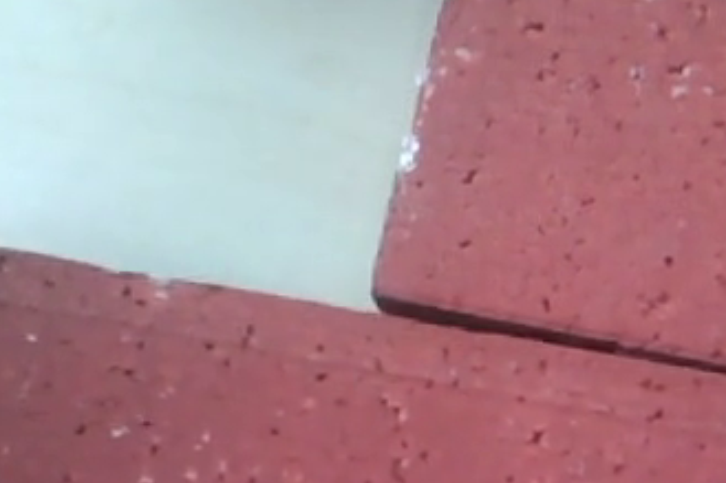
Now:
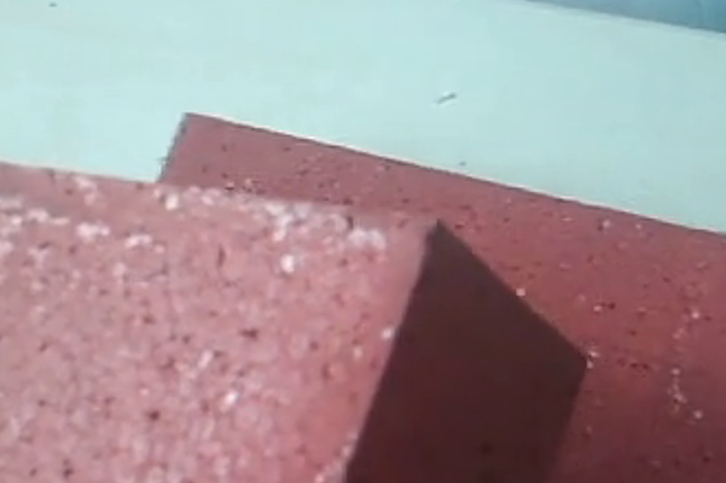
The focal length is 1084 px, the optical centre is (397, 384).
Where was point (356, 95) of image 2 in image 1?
out of view
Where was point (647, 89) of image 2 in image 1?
out of view
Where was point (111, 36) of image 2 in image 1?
out of view
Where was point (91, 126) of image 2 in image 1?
out of view
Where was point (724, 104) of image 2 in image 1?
out of view
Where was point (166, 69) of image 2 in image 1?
out of view
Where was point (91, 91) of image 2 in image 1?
out of view
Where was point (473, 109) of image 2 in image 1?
out of view
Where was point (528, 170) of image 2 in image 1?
out of view
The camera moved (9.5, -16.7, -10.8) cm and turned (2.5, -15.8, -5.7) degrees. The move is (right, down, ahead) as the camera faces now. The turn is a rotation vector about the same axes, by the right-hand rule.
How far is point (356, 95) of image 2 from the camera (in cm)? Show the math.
Match in image 1: out of view, so can't triangulate
Estimated depth ≈ 37.0 cm
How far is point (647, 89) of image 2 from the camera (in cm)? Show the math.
Match in image 1: out of view, so can't triangulate
Estimated depth ≈ 33.4 cm
